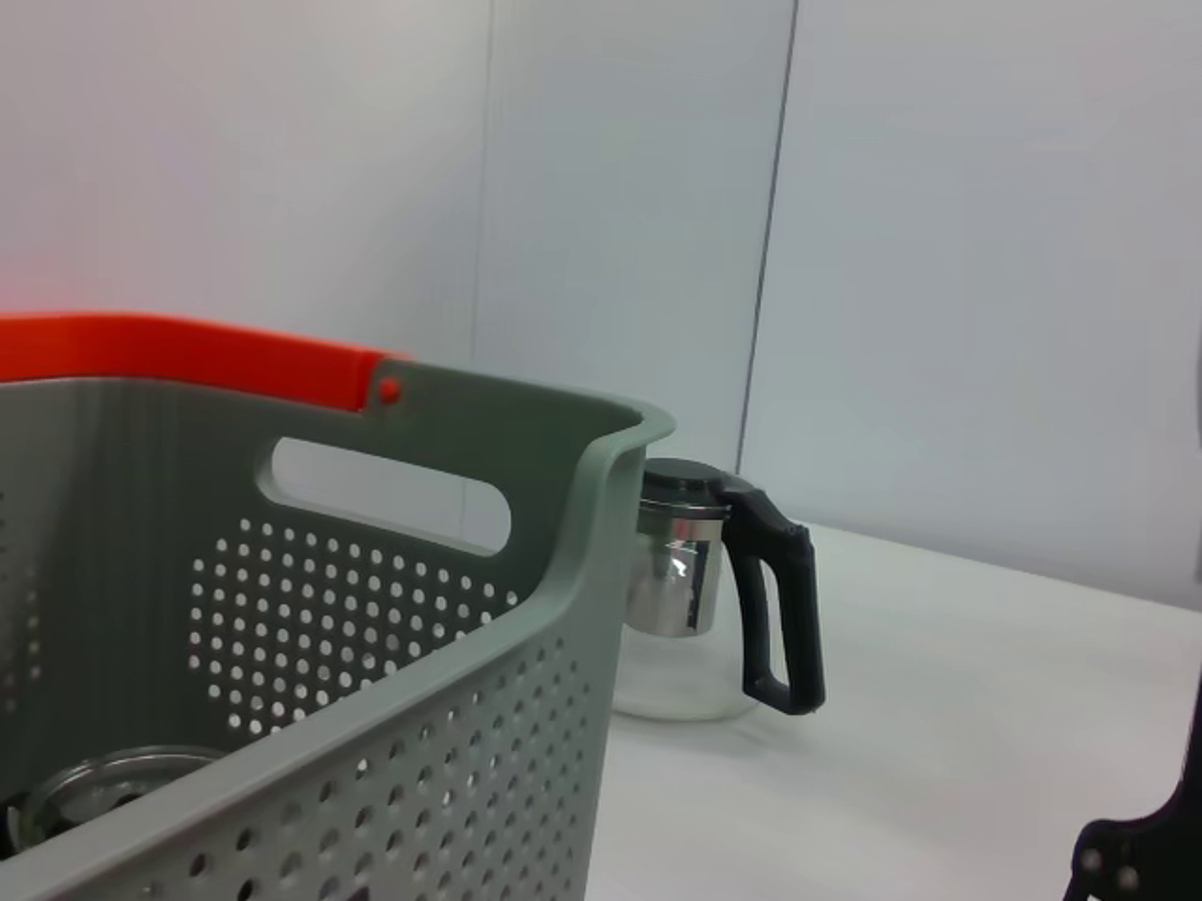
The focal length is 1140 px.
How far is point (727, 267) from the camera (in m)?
0.915
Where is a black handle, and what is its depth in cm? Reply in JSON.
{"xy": [757, 534], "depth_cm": 55.0}
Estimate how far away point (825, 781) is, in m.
0.539
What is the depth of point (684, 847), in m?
0.472
